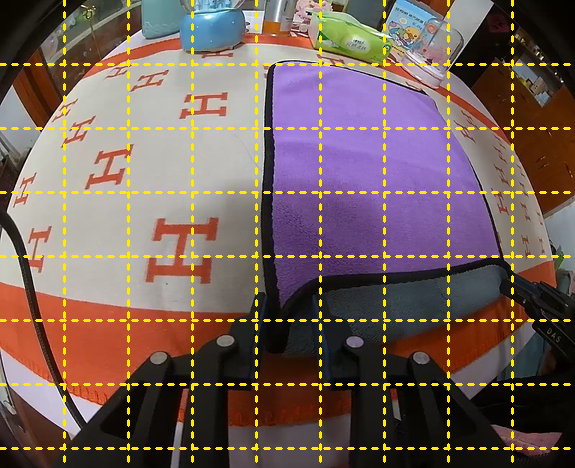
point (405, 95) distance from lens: 24.4 centimeters
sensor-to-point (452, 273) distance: 15.4 centimeters
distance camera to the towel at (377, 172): 17.6 centimeters
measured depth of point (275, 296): 12.8 centimeters
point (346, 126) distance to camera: 19.0 centimeters
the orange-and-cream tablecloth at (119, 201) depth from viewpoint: 13.6 centimeters
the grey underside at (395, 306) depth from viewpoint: 13.2 centimeters
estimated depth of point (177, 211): 14.2 centimeters
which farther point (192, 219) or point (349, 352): point (192, 219)
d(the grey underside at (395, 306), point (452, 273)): 8.0 centimeters
